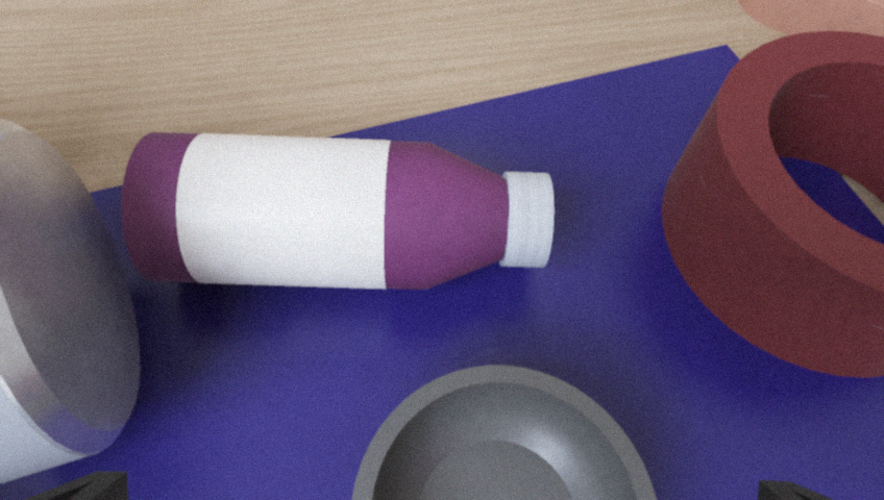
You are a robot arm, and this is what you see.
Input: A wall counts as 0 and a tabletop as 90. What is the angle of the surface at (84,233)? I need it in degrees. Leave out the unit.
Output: 0
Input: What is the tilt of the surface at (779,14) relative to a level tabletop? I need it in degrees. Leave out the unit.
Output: 90
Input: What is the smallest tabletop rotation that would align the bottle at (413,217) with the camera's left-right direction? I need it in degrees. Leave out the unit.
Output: 1
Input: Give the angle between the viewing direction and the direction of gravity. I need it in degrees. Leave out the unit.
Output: 31
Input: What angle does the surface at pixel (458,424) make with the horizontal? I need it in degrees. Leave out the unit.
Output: 42
